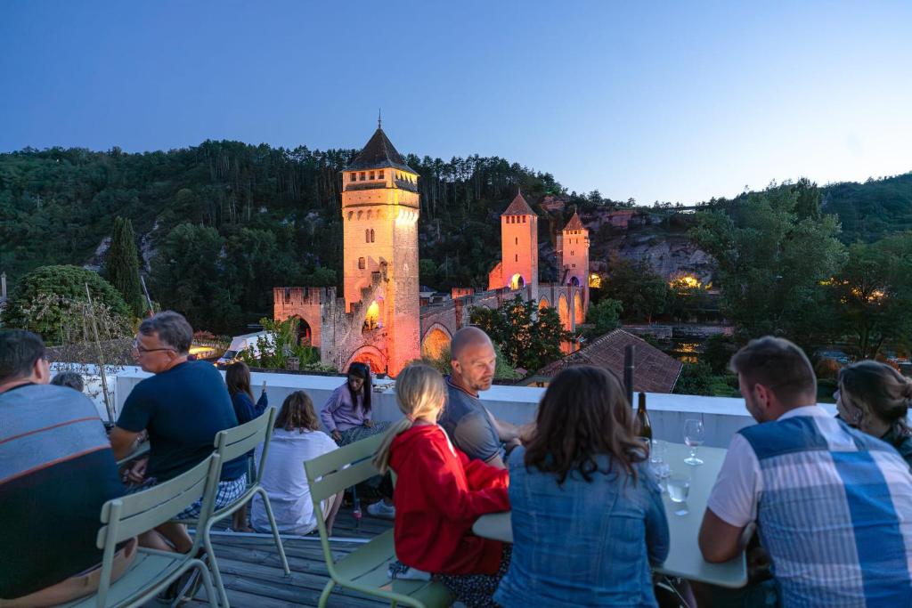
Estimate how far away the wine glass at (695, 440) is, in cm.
233.2
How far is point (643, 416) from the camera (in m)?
2.455
